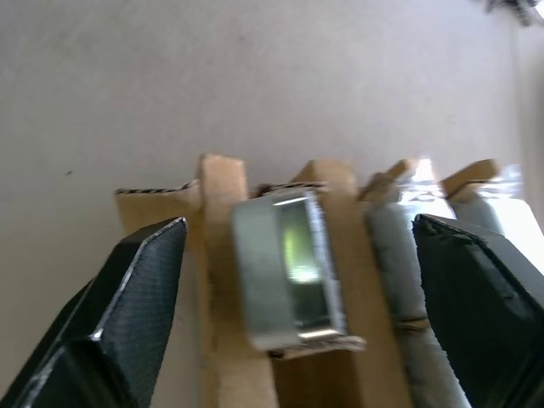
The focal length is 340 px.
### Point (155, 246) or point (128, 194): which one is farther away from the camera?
Point (128, 194).

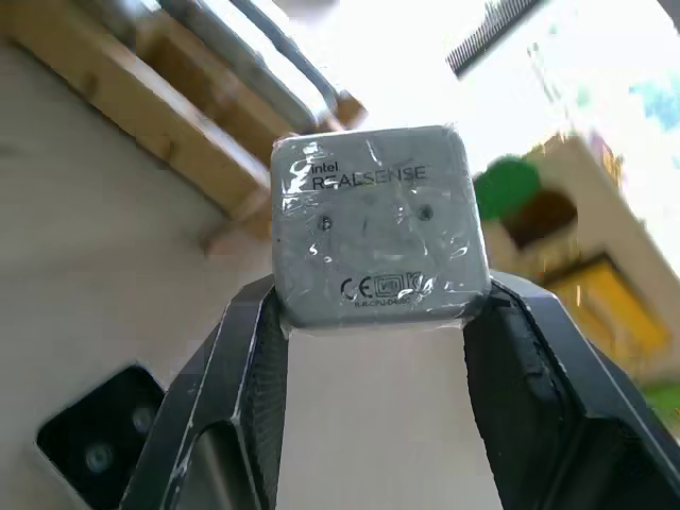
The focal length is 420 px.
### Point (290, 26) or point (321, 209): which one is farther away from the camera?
Point (290, 26).

